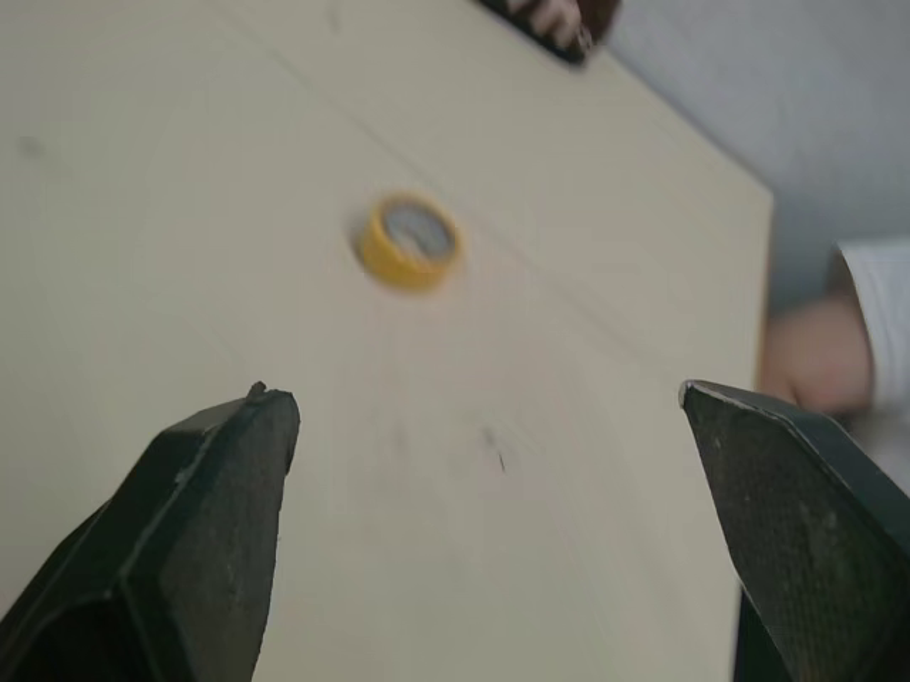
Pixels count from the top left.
Width of the yellow tape roll at pixel <408, 245> please.
=> 1.7 inches or so.
Estimate the distance from the camera to the white shirt at pixel <889, 283>.
=> Its depth is about 18.1 inches.
distance from camera to the yellow tape roll at pixel <408, 245>?
=> Close to 10.0 inches.
